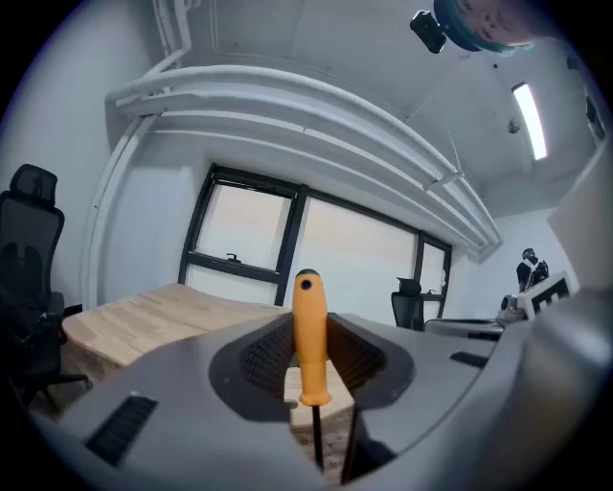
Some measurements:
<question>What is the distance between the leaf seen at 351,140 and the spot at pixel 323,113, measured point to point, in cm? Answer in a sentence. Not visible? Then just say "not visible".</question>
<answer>not visible</answer>
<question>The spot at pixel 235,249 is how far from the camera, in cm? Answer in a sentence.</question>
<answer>The spot at pixel 235,249 sits 115.7 cm from the camera.</answer>
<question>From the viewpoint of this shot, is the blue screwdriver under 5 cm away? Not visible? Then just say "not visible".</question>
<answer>not visible</answer>
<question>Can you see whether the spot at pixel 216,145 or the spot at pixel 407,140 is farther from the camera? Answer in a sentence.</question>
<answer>Between the spot at pixel 216,145 and the spot at pixel 407,140, the one lying at greater depth is the spot at pixel 216,145.</answer>
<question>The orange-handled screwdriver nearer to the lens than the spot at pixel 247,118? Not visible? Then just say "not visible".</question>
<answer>yes</answer>
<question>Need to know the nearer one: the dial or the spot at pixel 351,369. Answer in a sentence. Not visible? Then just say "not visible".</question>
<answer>not visible</answer>
